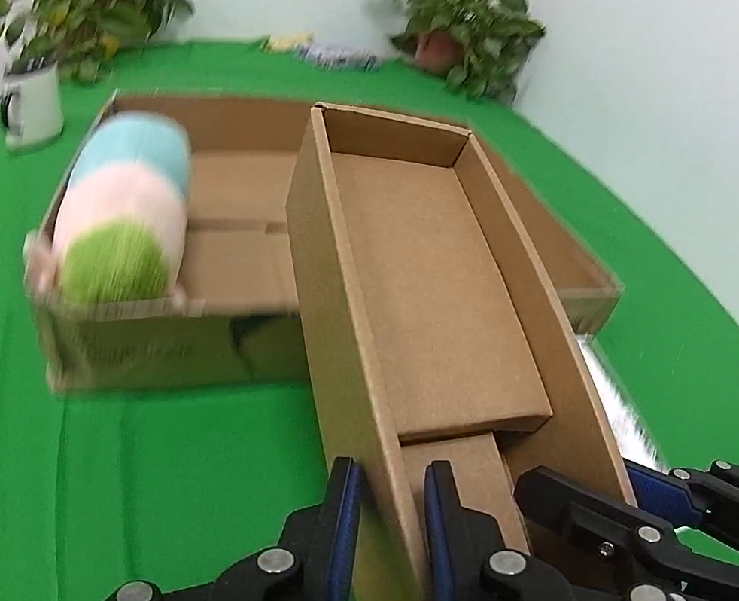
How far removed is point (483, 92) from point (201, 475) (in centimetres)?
102.9

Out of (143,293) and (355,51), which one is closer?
(143,293)

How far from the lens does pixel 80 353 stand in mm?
219

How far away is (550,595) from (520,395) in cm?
9.3

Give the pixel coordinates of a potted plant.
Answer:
(86,4)

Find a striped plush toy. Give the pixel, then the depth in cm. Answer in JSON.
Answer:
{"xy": [121, 221], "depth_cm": 22.1}

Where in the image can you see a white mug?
(29, 106)

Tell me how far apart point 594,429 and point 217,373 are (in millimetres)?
210

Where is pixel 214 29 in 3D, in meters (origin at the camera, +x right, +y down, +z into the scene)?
(-0.410, -0.721, 1.015)

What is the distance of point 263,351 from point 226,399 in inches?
1.68

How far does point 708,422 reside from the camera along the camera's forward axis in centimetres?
35.5

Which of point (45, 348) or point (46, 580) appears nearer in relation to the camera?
point (46, 580)

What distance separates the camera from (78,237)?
0.675ft

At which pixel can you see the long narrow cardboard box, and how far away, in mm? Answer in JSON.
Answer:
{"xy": [427, 296], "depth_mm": 163}

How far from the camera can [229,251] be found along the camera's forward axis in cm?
36.4

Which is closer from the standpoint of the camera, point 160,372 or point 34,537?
point 34,537

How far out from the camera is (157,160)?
0.918 ft

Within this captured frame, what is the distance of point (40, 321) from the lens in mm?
204

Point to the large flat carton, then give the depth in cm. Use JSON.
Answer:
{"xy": [147, 347], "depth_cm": 23.1}

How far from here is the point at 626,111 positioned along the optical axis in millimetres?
734

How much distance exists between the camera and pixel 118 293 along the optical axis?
0.694 feet

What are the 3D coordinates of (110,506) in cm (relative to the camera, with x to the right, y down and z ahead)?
(-14.2, 10.6, 20.2)
